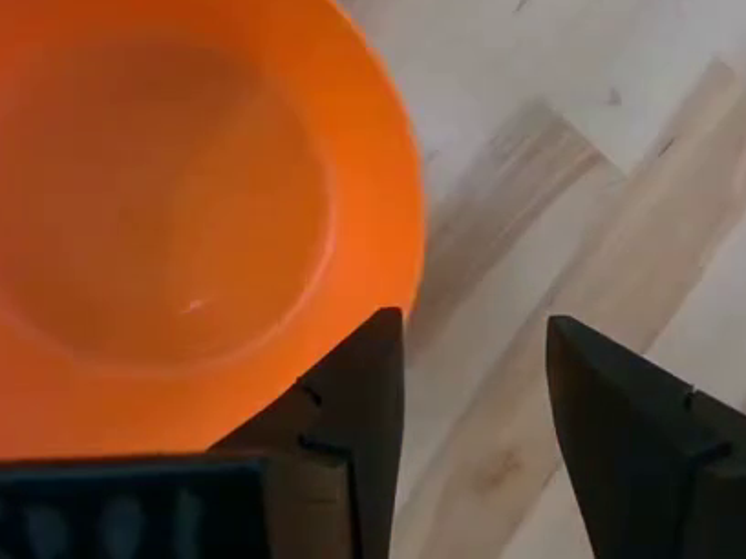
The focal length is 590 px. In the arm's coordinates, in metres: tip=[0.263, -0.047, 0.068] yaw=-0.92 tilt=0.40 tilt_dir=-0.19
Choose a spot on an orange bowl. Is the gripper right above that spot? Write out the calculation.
Orange bowl: at (114, 192)
Going straight down, the gripper lands at: (394, 280)
Error right in the image ≈ -0.074 m
Error up in the image ≈ 0.027 m
Image right, in the arm's axes = (cos(yaw), sin(yaw)) = (cos(-0.92), sin(-0.92)) = (0.606, -0.796)
Image up, in the arm's axes = (-sin(yaw), cos(yaw)) = (0.796, 0.606)
Move = error right × image right + error up × image up = -0.074 × (0.606, -0.796) + 0.027 × (0.796, 0.606) = (-0.023, 0.075) m
Goal = tip + move = (0.263, -0.047) + (-0.023, 0.075) = (0.240, 0.028) m
Length of the move = √((-0.023)² + 0.075²) = 0.078 m
Lined up (within 0.02 m)? 0.078 ≥ 0.02, so no
